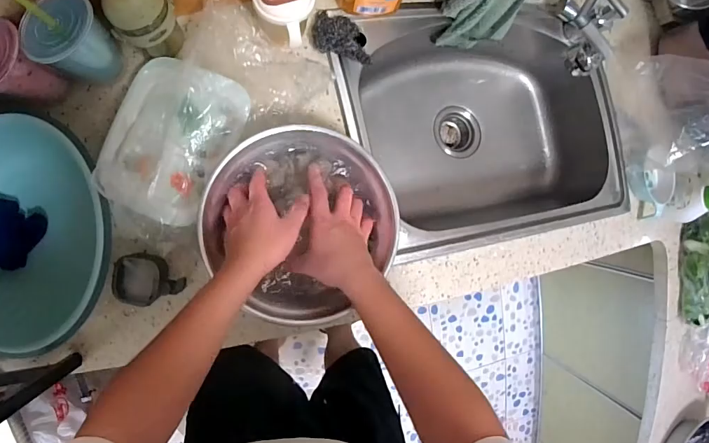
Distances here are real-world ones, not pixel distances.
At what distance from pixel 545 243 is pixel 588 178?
0.22 m

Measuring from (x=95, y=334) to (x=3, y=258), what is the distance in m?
0.20

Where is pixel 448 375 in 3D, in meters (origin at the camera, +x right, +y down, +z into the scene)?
(0.100, 0.151, 0.413)

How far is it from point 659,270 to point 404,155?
0.66 meters

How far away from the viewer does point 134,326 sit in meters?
0.59

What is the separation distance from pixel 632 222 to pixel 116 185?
0.91 meters

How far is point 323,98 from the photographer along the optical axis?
0.63 m

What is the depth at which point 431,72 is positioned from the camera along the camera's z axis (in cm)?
86.6

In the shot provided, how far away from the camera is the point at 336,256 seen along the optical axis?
0.52 metres

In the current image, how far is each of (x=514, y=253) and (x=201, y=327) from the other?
0.52m

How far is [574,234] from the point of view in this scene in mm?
728

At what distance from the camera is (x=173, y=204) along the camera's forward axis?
570mm

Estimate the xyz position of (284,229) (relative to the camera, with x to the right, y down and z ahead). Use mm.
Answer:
(-82, 10, 506)

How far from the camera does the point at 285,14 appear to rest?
0.50 m

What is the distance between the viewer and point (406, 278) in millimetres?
666

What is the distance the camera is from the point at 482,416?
0.39 metres

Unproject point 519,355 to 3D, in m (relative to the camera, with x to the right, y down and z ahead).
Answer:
(0.676, 0.504, 1.578)
